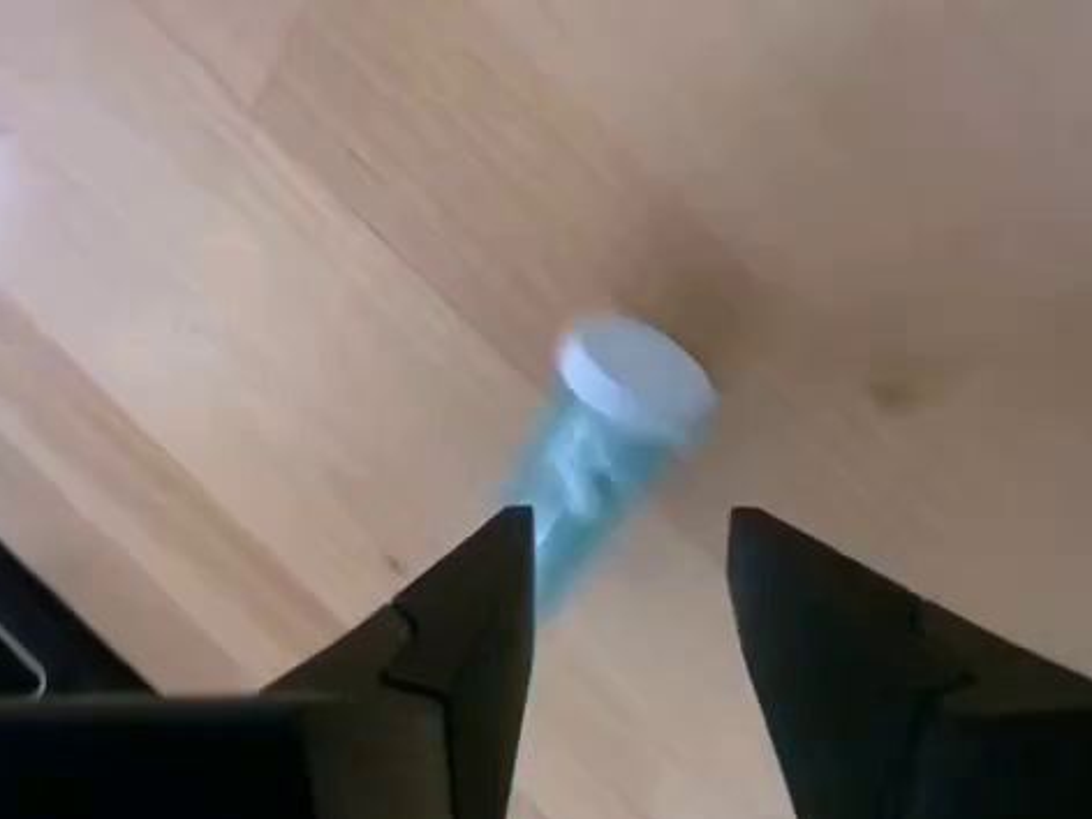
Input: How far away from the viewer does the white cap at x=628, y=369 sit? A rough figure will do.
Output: I'd estimate 13 cm.
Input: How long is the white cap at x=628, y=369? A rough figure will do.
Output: close to 3 cm
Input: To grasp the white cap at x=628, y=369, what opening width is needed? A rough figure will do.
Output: Somewhere near 2 cm.
